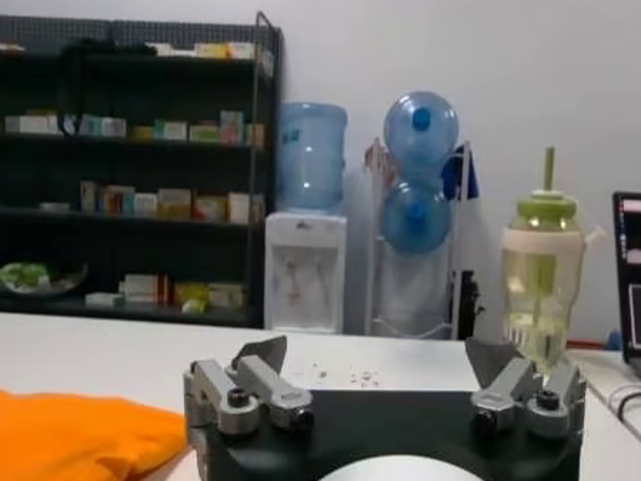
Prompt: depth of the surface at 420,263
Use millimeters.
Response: About 2059 millimeters

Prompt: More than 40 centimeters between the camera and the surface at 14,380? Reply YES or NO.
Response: YES

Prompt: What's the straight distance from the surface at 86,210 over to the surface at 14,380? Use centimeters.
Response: About 169.9 centimeters

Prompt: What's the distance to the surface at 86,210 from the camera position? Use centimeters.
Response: About 211.9 centimeters

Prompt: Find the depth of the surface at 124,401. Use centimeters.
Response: About 49.7 centimeters

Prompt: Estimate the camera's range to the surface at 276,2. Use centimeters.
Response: About 205.2 centimeters

